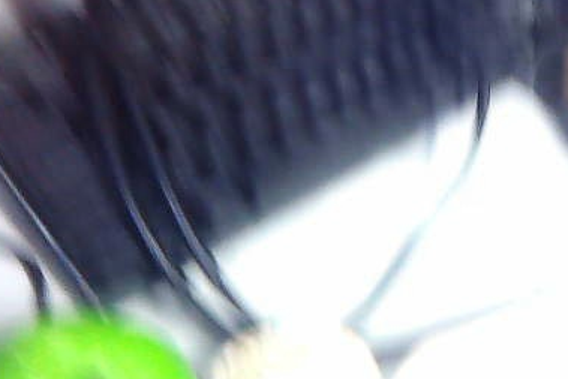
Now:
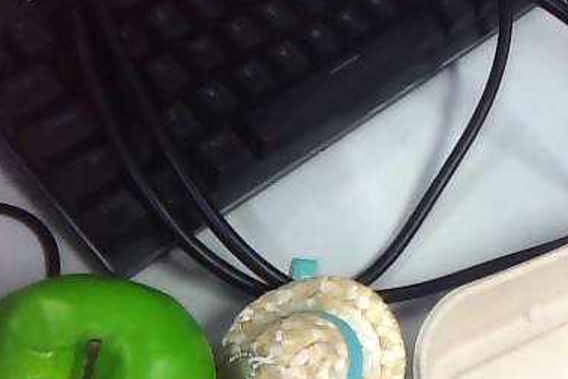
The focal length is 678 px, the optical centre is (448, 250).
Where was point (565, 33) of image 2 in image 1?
[535, 105]
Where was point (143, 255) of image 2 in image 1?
[129, 286]
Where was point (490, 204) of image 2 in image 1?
[461, 259]
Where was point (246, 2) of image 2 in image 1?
[248, 57]
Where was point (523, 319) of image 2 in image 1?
[487, 370]
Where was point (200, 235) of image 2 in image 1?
[185, 273]
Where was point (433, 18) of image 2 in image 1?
[419, 85]
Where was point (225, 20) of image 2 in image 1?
[227, 72]
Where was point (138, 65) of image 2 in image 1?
[142, 108]
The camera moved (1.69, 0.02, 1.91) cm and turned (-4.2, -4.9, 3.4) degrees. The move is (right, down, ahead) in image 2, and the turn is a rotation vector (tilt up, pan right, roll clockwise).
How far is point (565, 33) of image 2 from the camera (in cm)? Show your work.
Same point in image 1: (535, 105)
Lens distortion: small
Corrected for the turn = (535, 105) rotated by (4.2, 4.9, -3.4) degrees = (586, 43)
Shift in x = 586 - 565 = 21 px
Pixels from centre = 586 - 448 = 138 px
Depth = (focal length · move right - pixels from centre · move ahead) / shift = (678 · 1.69 - 138 · 1.91) / 21 = (1145.82 - 263.58) / 21 = 882.24 / 21 = 42.0 cm
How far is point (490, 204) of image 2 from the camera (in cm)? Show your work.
Same point in image 1: (461, 259)
Lens distortion: small
Corrected for the turn = (461, 259) rotated by (4.2, 4.9, -3.4) degrees = (518, 207)
Shift in x = 518 - 490 = 28 px
Pixels from centre = 518 - 448 = 70 px
Depth = (focal length · move right - pixels from centre · move ahead) / shift = (678 · 1.69 - 70 · 1.91) / 28 = (1145.82 - 133.7) / 28 = 1012.12 / 28 = 36.1 cm
